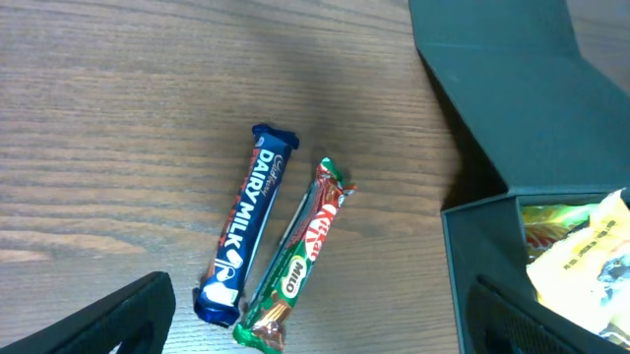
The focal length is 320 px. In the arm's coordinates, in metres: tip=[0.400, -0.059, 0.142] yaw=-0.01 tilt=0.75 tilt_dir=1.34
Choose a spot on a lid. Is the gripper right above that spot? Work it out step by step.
Lid: at (543, 108)
Spot straight below the gripper: (277, 275)
Offset right in the picture ≈ 0.220 m
Offset up in the picture ≈ 0.137 m
Picture right, in the arm's axes = (cos(yaw), sin(yaw)) = (cos(-0.01), sin(-0.01)) = (1.000, -0.010)
Picture up, in the arm's axes = (-sin(yaw), cos(yaw)) = (0.010, 1.000)
Move = offset right × picture right + offset up × picture up = 0.220 × (1.000, -0.010) + 0.137 × (0.010, 1.000) = (0.221, 0.135) m
New position = tip + move = (0.400, -0.059) + (0.221, 0.135) = (0.621, 0.076) m
Length of the move = √(0.221² + 0.135²) = 0.259 m
Lined up (within 0.02 m)? 0.259 ≥ 0.02, so no
